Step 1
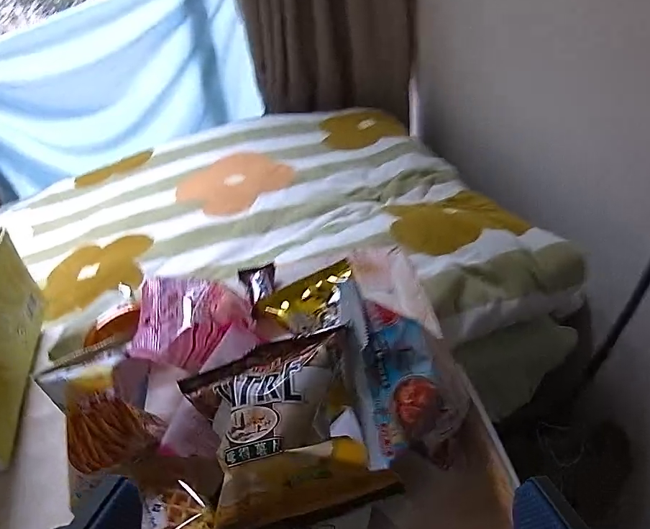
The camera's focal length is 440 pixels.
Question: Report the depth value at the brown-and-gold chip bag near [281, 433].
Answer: About 203 millimeters

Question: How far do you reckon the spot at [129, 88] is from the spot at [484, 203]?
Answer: About 1230 millimeters

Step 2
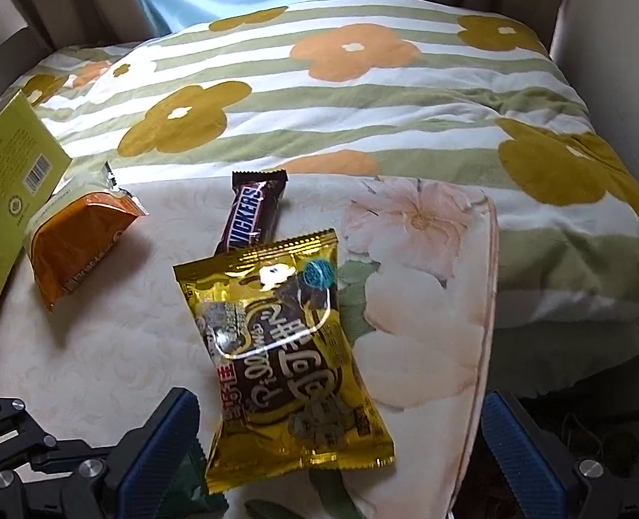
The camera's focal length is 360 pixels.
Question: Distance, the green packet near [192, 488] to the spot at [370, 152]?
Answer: About 407 millimeters

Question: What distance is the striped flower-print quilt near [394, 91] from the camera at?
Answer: About 577 millimeters

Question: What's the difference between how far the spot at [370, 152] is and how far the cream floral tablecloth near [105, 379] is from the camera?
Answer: About 249 millimeters

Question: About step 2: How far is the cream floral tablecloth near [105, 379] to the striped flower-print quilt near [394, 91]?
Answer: About 607 millimeters

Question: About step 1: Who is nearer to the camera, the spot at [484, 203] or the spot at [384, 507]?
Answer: The spot at [384, 507]

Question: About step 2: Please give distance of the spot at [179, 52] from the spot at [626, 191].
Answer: About 1070 millimeters

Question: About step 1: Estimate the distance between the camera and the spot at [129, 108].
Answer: About 1386 millimeters

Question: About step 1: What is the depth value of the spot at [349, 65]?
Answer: About 1398 millimeters

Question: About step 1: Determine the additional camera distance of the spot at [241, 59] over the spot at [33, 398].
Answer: About 1060 millimeters

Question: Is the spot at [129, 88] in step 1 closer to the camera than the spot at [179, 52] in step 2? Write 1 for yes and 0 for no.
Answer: 0

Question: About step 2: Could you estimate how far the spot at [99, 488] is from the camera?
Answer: About 59 millimeters

